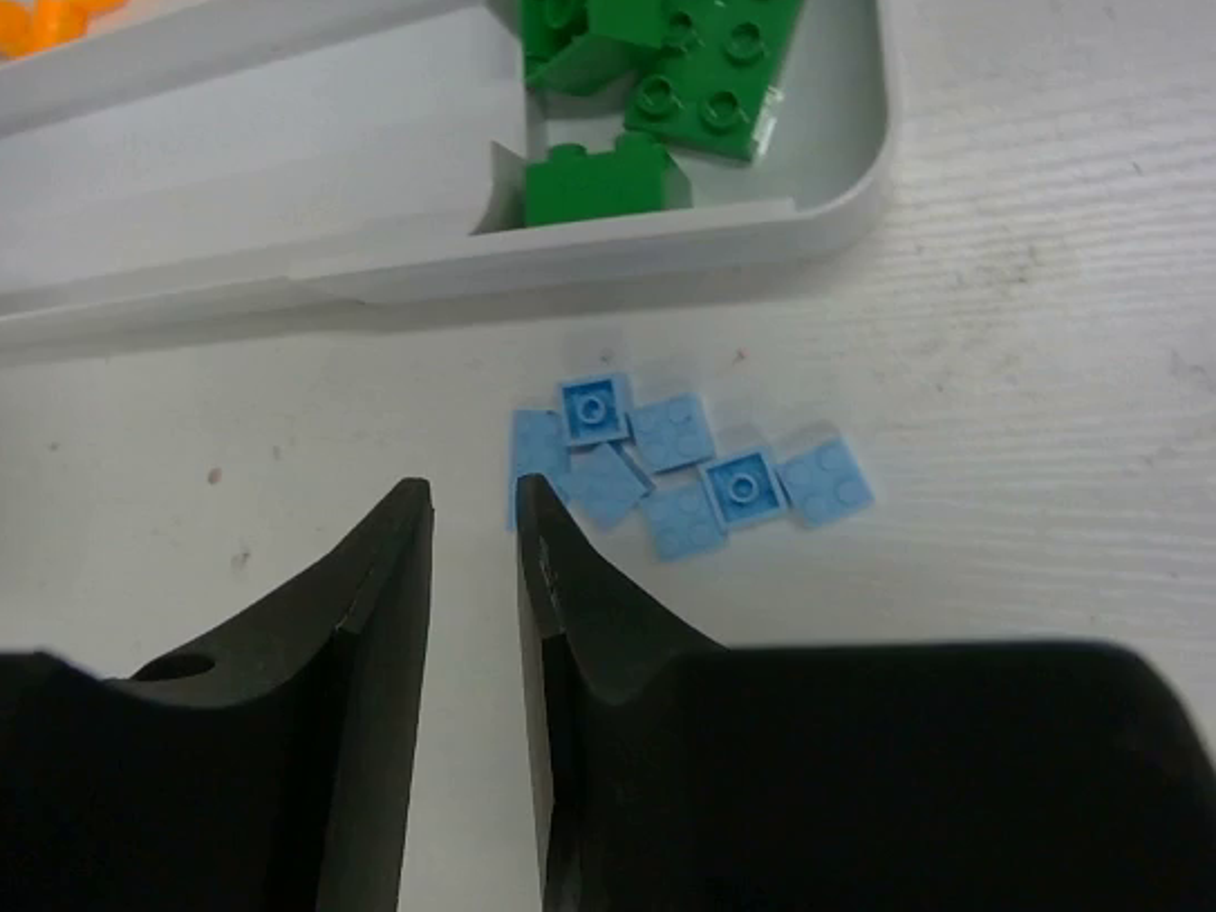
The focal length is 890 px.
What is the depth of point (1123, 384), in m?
0.181
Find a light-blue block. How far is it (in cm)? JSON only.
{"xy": [825, 480], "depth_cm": 19.5}
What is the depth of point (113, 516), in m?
0.287
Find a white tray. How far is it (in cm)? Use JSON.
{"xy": [312, 133], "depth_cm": 25.8}
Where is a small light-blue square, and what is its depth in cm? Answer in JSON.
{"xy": [746, 491], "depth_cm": 20.4}
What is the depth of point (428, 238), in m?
0.241
